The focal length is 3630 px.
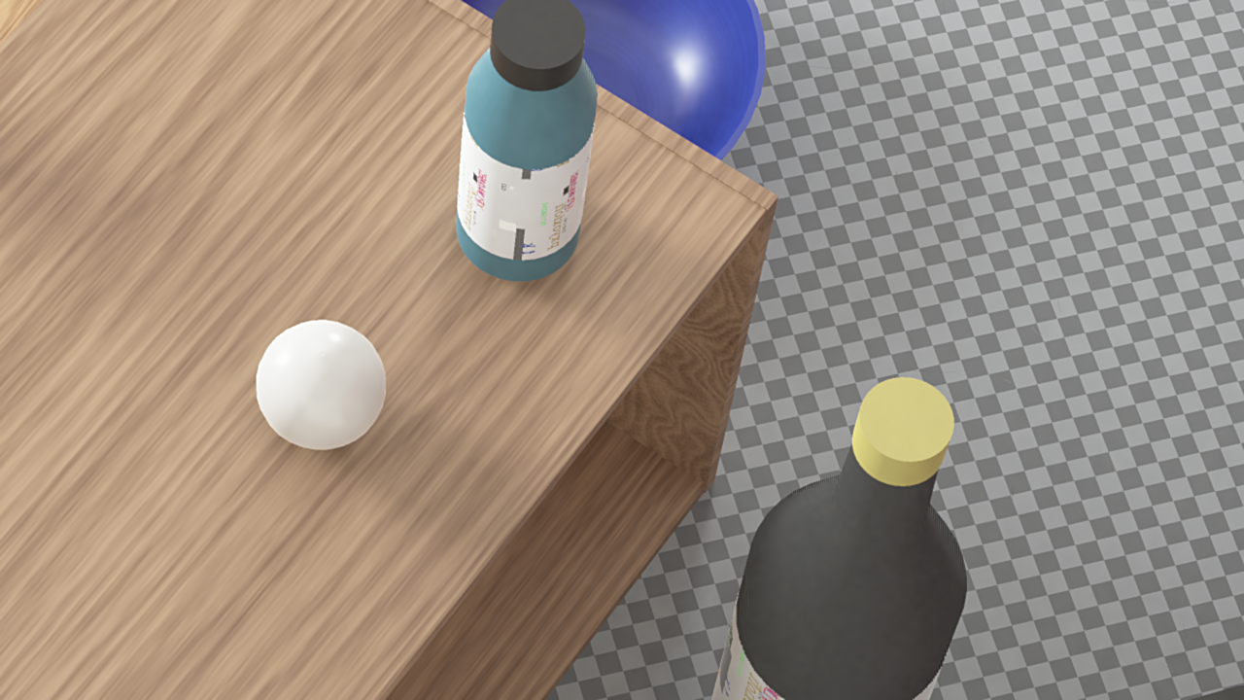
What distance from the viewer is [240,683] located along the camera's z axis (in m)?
1.169

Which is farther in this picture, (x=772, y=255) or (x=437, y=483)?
(x=772, y=255)

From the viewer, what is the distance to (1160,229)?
154.2 centimetres

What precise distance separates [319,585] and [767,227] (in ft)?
0.710

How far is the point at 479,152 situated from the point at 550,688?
296mm

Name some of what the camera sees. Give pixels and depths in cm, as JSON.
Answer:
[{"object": "ball", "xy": [321, 385], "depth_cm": 117.8}]

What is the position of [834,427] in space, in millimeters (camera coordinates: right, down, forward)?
(87, 32, 1483)

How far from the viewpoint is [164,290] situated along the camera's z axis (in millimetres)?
1237

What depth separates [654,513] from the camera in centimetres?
145.0

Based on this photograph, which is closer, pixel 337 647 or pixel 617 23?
pixel 337 647

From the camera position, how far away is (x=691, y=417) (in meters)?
1.422

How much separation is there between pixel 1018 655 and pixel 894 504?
29.4cm

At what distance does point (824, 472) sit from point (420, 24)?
286 mm

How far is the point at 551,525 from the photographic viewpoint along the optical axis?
144.4 centimetres

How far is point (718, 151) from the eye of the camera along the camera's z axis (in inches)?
58.90

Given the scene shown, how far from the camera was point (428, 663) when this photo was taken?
55.55 inches

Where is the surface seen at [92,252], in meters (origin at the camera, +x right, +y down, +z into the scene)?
(-0.181, -0.033, 1.242)

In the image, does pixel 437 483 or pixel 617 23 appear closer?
pixel 437 483
